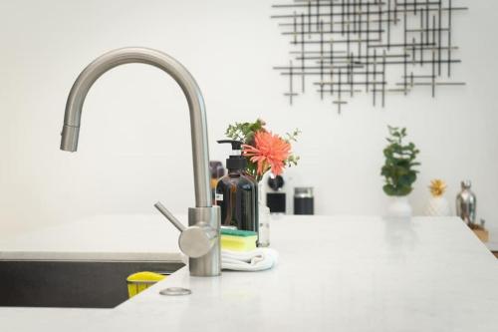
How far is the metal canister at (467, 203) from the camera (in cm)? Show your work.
Opposite edges: (468, 180), (467, 225)
True size ≈ 26.6 cm
Size in the image = √((468 − 467)² + (225 − 180)²) = 45 px
Focal length ≈ 780 px
Distance = focal length × true size ÷ size in the image = 780 × 26.6 ÷ 45 = 461.1 cm
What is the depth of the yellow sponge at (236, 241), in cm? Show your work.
Opposite edges: (220, 238), (257, 240)
True size ≈ 8.4 cm
Size in the image = √((257 − 220)² + (240 − 238)²) = 37 px
Distance = focal length × true size ÷ size in the image = 780 × 8.4 ÷ 37 = 177.1 cm
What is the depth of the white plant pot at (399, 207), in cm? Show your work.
Opposite edges: (387, 207), (411, 207)
True size ≈ 14.6 cm
Size in the image = 411 − 387 = 24 px
Distance = focal length × true size ÷ size in the image = 780 × 14.6 ÷ 24 = 474.5 cm
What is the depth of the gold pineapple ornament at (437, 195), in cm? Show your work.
Opposite edges: (438, 178), (438, 216)
True size ≈ 22.4 cm
Size in the image = 216 − 178 = 38 px
Distance = focal length × true size ÷ size in the image = 780 × 22.4 ÷ 38 = 459.8 cm
